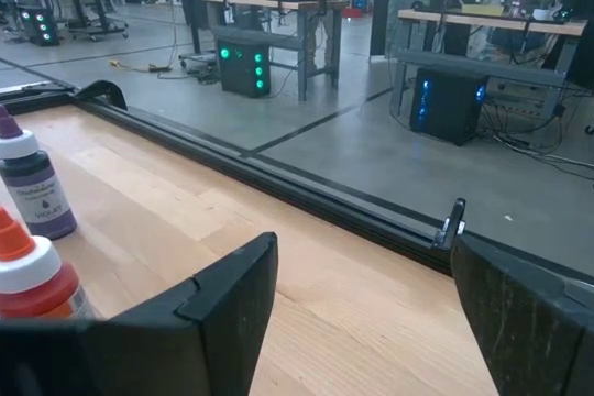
* **measured depth of the purple bottle at column 26, row 171 (centimetres):** 28.9
* **L/R of the small bottle at column 33, row 281 w.r.t. gripper:** left
* **the purple bottle at column 26, row 171 horizontal side vs hand:** left
